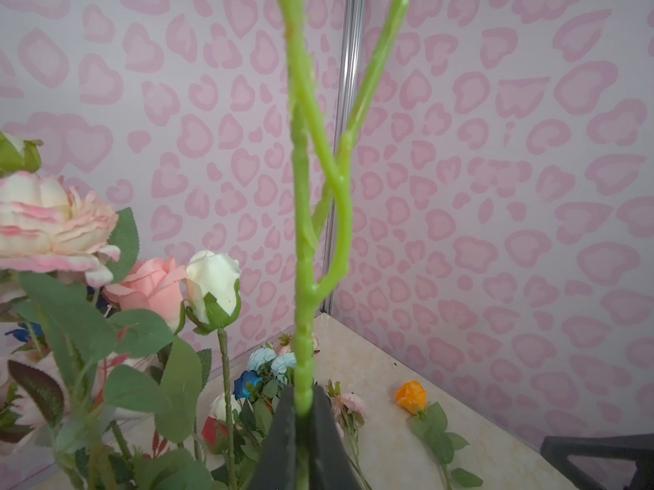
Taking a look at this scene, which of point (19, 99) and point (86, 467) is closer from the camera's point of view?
point (86, 467)

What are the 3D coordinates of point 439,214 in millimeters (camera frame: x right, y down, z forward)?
(260, -66, 677)

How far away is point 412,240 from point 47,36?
0.75m

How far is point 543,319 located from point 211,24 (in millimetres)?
823

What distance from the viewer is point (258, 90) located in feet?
1.86

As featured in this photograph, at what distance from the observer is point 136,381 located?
121 millimetres

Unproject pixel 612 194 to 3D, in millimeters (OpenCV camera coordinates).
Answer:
(463, -77, 497)

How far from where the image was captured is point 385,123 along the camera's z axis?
2.315ft

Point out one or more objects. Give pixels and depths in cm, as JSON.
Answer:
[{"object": "orange flower", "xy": [412, 397], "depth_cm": 60.5}]

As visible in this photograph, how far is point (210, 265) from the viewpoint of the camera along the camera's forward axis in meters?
0.21

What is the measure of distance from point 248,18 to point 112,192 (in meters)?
0.39

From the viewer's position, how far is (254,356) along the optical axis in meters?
0.61

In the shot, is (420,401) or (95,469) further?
(420,401)

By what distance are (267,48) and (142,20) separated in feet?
0.77

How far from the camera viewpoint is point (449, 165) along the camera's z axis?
0.64 m

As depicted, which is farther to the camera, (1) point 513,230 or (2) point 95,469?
(1) point 513,230

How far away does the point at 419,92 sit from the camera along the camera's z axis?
0.64 meters

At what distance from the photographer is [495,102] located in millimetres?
563
